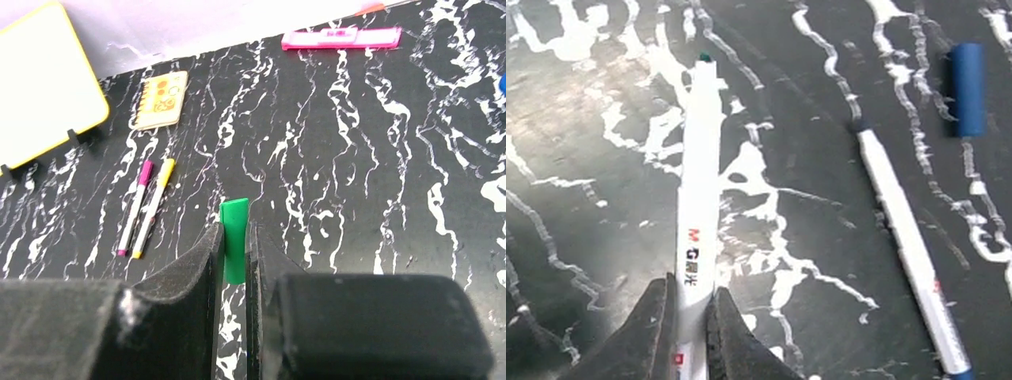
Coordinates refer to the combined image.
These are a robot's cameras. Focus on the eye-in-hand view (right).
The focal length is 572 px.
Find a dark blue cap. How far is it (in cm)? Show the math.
Location: (966, 89)
Opposite edges: (966, 43), (970, 136)
Span in pixels = sqrt((970 - 966)^2 + (136 - 43)^2) = 93 px
Physical span: about 4.2 cm
Distance from the camera = focal length * physical span / span in pixels = 572 * 4.2 / 93 = 25.8 cm
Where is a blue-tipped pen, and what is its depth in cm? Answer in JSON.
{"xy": [912, 254], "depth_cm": 25.3}
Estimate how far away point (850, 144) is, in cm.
24.8
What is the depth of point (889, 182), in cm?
24.8
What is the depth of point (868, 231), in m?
0.254
